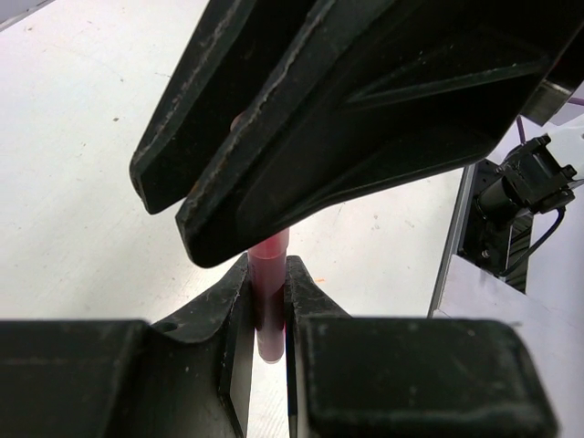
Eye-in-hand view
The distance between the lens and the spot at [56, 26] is 526 millimeters.
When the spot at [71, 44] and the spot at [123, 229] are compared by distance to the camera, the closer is the spot at [123, 229].
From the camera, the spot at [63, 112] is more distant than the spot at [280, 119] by 405 millimeters.
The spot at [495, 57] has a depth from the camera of 76 millimeters.
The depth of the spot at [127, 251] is 400 millimeters.
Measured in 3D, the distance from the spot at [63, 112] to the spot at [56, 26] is 170 millimeters.
